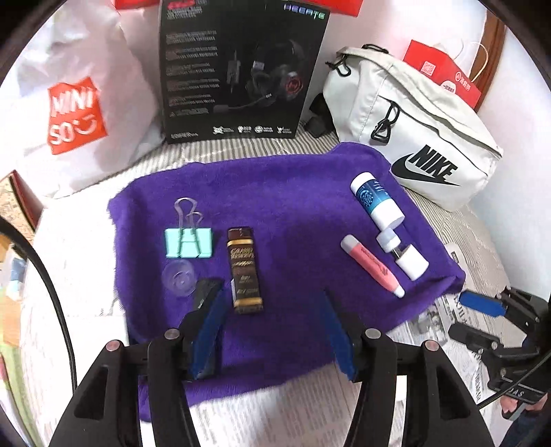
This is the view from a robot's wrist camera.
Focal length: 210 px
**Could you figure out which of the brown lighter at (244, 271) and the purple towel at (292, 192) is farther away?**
The purple towel.

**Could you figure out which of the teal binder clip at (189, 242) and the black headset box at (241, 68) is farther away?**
The black headset box.

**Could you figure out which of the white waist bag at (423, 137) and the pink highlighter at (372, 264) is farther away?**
The white waist bag.

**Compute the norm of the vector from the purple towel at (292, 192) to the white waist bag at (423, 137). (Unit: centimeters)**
22.7 cm.

